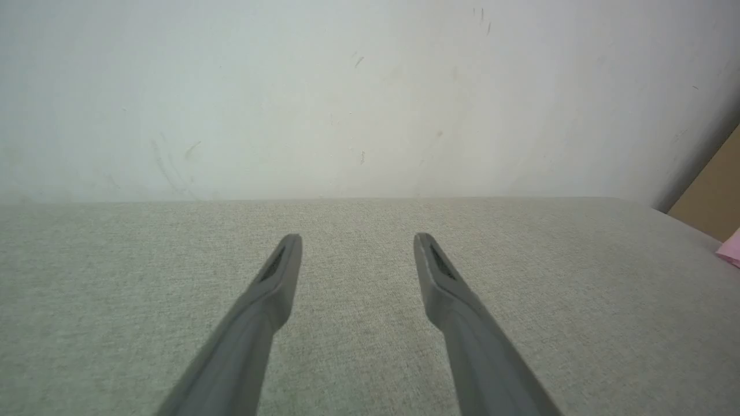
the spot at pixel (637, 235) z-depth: 353 millimetres.
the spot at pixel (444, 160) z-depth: 501 millimetres.
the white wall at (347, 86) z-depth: 374 millimetres.
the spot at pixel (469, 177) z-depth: 543 millimetres.
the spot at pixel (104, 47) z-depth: 269 millimetres.
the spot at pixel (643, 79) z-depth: 577 millimetres.
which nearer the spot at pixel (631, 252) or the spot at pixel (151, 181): The spot at pixel (631, 252).
